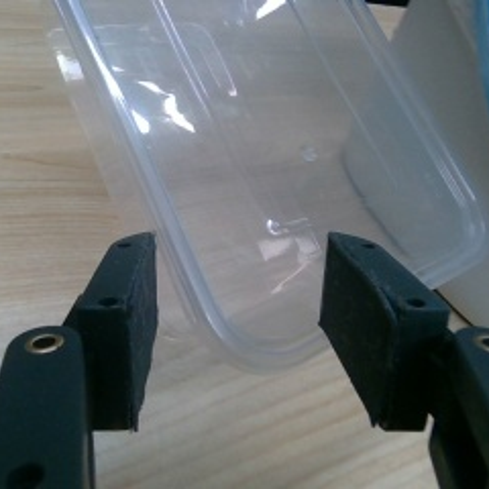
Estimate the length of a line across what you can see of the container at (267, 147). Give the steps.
Actual span: about 14.2 cm
Opposite edges: (118, 207), (404, 82)
Span in pixels = sqrt((404 - 118)^2 + (207 - 82)^2) = 312 px
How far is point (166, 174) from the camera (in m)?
0.212
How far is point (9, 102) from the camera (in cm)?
22.5
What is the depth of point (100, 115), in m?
0.217
